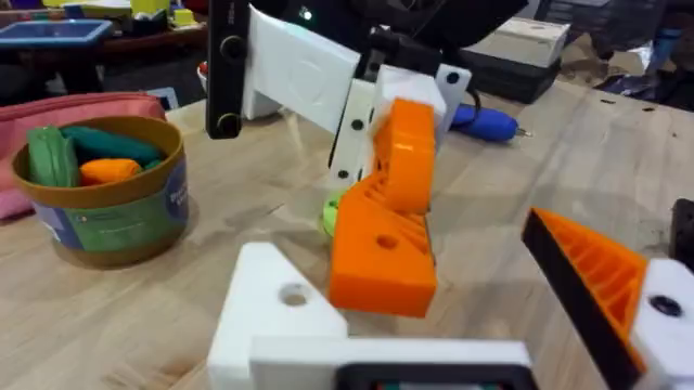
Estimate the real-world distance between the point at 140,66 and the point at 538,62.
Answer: The estimated distance from the point at 538,62 to the point at 140,66 is 356.3 cm.
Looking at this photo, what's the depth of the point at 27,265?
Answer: The camera is separated from the point at 27,265 by 37.4 cm.
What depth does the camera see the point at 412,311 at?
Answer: The picture puts the point at 412,311 at a depth of 14.9 cm.
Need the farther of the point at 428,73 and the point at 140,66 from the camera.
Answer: Seen from the camera, of the point at 428,73 and the point at 140,66 the further one is the point at 140,66.
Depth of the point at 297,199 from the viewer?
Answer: From the look of it, the point at 297,199 is 47.6 cm from the camera.
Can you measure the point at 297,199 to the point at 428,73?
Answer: The point at 297,199 and the point at 428,73 are 27.5 cm apart.
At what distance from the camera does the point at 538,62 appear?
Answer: The picture puts the point at 538,62 at a depth of 74.6 cm.
